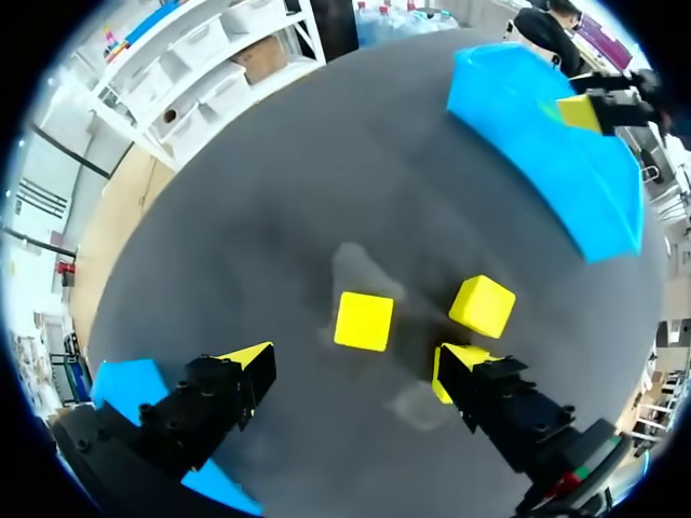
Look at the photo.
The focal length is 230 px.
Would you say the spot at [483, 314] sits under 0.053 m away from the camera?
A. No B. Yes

A.

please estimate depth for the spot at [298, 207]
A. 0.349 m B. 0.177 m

B.

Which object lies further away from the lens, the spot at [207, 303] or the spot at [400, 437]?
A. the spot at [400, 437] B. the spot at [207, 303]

B.

